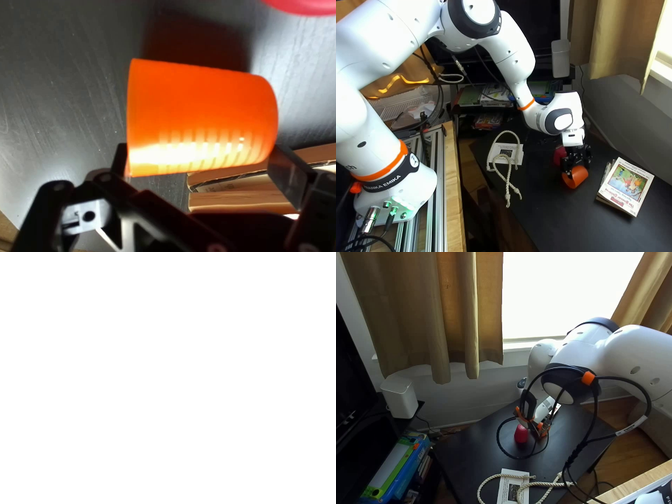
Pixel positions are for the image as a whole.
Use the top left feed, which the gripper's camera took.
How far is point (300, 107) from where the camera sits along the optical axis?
20.8 centimetres

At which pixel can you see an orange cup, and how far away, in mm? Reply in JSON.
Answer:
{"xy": [198, 115], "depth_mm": 133}

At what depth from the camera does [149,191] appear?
3.86 inches

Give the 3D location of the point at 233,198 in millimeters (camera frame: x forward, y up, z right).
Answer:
(224, -62, 55)

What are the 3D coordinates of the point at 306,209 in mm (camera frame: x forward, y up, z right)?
(92, -29, 48)

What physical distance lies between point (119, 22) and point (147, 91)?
0.07 m

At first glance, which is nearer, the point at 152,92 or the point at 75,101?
the point at 152,92

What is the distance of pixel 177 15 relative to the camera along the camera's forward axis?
16.6 centimetres

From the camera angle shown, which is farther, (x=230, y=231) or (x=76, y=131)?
(x=76, y=131)

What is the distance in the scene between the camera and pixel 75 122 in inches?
9.51

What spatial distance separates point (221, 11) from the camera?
163mm

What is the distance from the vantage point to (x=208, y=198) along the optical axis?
0.763ft

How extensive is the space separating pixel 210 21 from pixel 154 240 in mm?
138

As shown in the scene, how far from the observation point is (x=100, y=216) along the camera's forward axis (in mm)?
114

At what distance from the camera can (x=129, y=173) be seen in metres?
0.14

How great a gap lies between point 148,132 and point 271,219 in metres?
0.07

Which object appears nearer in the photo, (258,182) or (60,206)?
(60,206)

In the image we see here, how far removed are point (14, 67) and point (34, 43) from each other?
33 millimetres
